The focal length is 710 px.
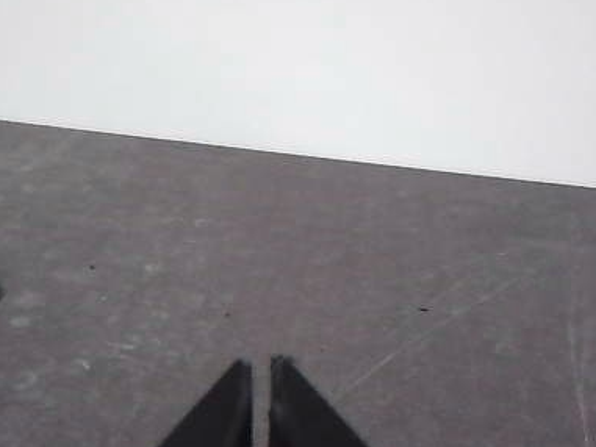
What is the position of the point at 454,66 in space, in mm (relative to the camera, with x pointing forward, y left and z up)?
(694, -151, 152)

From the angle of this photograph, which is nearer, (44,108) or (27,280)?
(27,280)

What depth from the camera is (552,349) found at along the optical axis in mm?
449

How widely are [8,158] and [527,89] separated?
19.67 inches

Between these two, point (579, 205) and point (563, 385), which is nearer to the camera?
point (563, 385)

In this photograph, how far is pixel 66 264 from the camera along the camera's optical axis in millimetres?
477

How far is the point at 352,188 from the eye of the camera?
0.668 meters

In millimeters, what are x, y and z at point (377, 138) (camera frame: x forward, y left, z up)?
(728, -81, 87)

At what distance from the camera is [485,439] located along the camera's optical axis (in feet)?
1.192

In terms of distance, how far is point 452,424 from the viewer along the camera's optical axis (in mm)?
371

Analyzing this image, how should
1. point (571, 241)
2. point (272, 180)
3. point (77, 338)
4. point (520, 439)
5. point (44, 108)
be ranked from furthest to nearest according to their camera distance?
point (44, 108) → point (272, 180) → point (571, 241) → point (77, 338) → point (520, 439)

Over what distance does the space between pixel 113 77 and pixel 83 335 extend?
0.387m

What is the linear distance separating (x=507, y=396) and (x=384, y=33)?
401 mm

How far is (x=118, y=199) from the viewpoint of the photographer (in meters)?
0.587

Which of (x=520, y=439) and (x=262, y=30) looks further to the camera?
(x=262, y=30)

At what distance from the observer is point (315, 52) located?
697mm

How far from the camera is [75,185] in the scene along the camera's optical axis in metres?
0.606

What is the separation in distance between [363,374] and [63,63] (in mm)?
490

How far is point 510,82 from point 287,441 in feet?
2.157

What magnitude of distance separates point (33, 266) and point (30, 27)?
1.114 ft

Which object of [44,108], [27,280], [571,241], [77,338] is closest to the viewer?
[77,338]

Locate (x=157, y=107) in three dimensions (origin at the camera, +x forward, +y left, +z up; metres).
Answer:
(0.730, 0.147, 0.122)

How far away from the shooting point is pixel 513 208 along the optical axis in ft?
2.179
